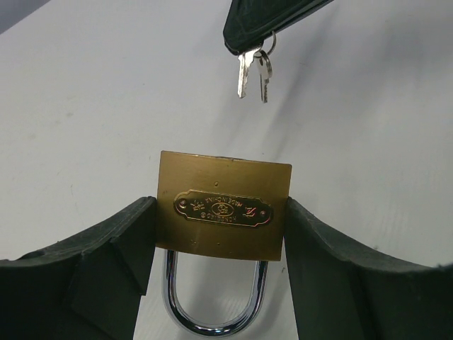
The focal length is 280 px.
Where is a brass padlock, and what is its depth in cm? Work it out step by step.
Position in the image: (221, 205)
Edges: (215, 257), (226, 158)
Apparent size = sqrt((226 - 215)^2 + (257 - 158)^2) = 100 px
Real size: about 4.9 cm
Distance from the camera = focal length * real size / apparent size = 280 * 4.9 / 100 = 13.7 cm
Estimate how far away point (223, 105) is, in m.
0.306
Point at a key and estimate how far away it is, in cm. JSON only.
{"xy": [245, 58], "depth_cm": 17.1}
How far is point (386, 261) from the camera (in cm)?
7.0
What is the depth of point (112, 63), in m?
0.377
